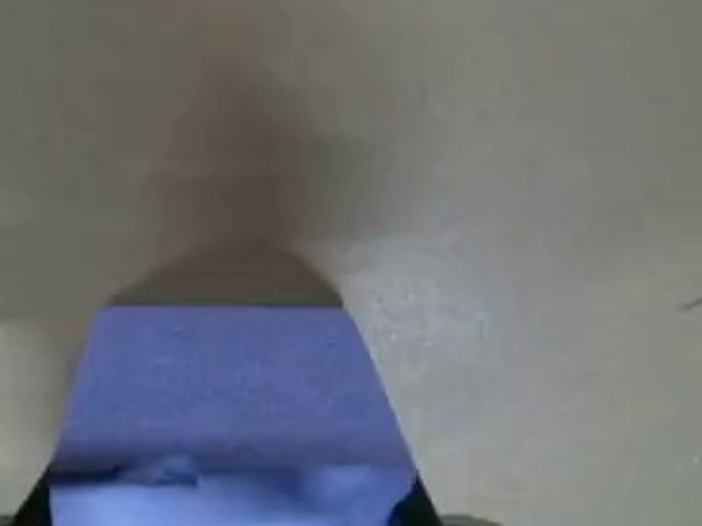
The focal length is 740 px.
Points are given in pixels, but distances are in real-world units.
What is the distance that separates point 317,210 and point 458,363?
0.184 ft

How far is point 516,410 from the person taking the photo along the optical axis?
0.202m

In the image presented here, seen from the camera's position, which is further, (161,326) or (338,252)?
(338,252)

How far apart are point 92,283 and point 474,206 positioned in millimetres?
91

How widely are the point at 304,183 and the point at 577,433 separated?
0.105 m

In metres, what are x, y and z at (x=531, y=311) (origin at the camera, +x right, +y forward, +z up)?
(0.045, 0.192, -0.012)

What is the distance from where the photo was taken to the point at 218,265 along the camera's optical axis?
17.0 cm

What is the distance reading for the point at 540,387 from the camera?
0.661ft

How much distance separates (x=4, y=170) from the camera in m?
0.151

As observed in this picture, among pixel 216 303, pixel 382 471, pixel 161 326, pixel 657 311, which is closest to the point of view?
pixel 382 471

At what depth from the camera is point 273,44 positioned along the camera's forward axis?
154 mm

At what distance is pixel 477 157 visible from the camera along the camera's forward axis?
17.4 cm

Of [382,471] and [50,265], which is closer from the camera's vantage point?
[382,471]

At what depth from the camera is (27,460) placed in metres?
0.178

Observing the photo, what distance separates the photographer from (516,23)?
6.45 inches

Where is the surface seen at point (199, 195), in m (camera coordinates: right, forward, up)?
(-0.034, 0.163, 0.015)

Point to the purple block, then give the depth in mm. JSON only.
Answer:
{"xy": [222, 412], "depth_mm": 129}
